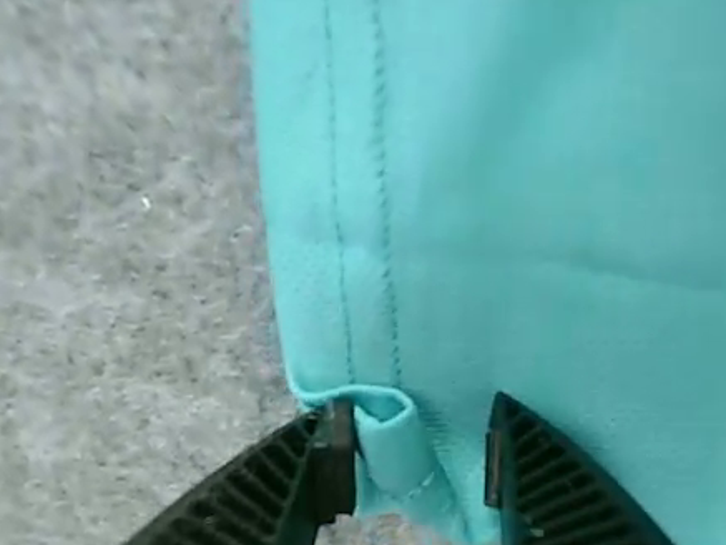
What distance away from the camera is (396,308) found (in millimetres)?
118

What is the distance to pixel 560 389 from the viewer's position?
120 mm

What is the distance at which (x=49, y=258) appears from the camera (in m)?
0.124

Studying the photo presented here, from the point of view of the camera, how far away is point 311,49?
0.108 m

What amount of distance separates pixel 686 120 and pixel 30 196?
0.327 ft

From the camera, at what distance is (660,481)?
121mm

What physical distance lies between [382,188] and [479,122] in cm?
1.7

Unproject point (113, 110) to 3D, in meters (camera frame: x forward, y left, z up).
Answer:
(0.116, 0.037, 0.024)

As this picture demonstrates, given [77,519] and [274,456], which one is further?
[77,519]

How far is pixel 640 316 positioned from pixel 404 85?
51 mm

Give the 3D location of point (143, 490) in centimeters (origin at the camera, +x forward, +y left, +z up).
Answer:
(13.7, 4.0, -3.9)

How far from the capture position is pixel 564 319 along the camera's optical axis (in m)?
0.117

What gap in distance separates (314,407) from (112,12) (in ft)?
0.219

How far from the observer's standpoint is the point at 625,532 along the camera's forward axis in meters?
0.090

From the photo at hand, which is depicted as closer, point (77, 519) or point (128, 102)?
point (128, 102)

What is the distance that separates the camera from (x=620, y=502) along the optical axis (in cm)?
9.5

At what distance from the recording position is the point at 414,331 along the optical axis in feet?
0.392

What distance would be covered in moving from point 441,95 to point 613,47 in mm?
25

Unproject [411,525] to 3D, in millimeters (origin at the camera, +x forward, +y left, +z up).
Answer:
(136, -9, -46)

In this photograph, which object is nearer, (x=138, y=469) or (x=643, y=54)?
(x=643, y=54)

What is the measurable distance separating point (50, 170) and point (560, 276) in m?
0.081
